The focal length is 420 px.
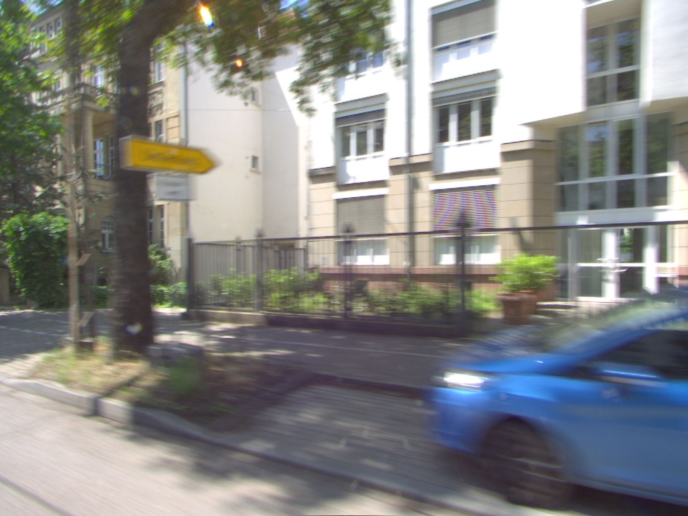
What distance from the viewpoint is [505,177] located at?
42.8 feet

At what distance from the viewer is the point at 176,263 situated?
2043cm

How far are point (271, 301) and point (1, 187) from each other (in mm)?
11819

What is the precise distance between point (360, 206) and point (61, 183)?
543 inches

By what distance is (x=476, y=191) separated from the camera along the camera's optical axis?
44.7ft

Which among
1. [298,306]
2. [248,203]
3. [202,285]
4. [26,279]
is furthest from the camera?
[248,203]

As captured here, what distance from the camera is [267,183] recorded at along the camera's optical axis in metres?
25.3

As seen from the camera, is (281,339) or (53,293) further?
(53,293)

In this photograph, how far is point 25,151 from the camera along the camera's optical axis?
46.7 ft

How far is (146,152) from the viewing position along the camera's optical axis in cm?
513

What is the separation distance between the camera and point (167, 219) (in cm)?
2074

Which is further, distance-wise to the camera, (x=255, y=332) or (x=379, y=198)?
(x=379, y=198)

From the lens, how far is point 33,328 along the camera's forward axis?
10.4 m

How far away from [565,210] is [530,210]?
167 centimetres

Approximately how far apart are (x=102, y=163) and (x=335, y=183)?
1555 centimetres

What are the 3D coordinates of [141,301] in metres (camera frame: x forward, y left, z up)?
(6.04, 2.89, -0.60)

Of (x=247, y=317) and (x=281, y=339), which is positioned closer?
(x=281, y=339)

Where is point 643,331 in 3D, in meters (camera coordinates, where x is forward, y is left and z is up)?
(2.59, -1.85, -0.44)

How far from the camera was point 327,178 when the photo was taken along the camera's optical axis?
16.2 meters

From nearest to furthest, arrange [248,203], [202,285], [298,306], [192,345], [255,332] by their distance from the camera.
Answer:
[192,345]
[255,332]
[298,306]
[202,285]
[248,203]

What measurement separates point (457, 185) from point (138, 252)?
34.4 ft

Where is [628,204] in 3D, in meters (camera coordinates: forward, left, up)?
(12.10, -8.16, 1.48)

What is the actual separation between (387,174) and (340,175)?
6.63ft
